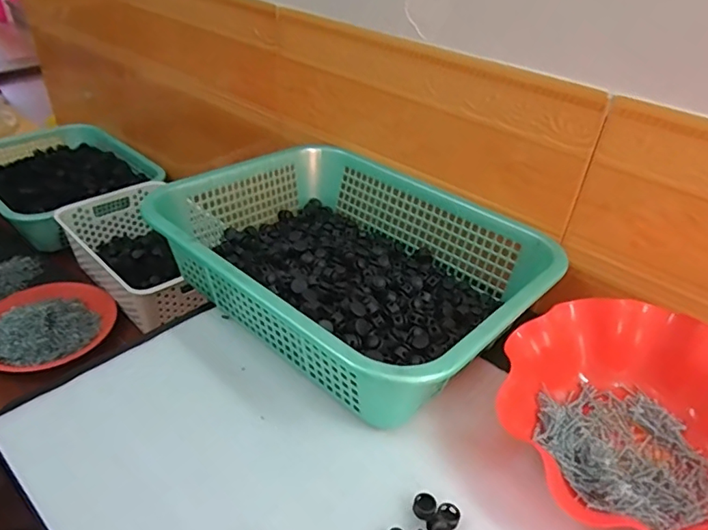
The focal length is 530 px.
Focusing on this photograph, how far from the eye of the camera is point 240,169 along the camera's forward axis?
0.650 metres

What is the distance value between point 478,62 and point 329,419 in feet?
1.278

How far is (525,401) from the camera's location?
0.456 m

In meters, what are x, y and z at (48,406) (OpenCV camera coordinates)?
(-0.270, 0.125, 0.464)

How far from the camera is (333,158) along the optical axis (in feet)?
2.363

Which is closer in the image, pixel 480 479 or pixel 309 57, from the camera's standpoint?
pixel 480 479

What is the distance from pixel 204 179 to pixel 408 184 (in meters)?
0.253

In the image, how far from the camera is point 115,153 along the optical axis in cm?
119.3

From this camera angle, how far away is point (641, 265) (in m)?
0.527

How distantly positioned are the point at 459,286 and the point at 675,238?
222mm

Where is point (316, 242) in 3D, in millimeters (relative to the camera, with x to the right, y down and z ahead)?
(-46, -28, 653)

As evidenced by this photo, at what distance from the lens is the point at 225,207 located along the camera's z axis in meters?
0.650

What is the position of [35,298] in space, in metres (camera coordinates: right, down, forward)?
(-0.527, 0.055, 0.869)

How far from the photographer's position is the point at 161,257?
3.005 ft

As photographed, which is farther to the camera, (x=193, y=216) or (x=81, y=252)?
(x=81, y=252)

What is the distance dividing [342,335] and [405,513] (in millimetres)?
158

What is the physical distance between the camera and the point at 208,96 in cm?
140.7

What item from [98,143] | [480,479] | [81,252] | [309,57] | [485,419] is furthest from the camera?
[98,143]

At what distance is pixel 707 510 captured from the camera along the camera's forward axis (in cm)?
39.8

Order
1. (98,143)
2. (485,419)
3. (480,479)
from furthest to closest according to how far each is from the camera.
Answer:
1. (98,143)
2. (485,419)
3. (480,479)

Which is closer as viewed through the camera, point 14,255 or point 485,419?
point 485,419

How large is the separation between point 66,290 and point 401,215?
1.939 ft

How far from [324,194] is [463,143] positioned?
21.6 cm
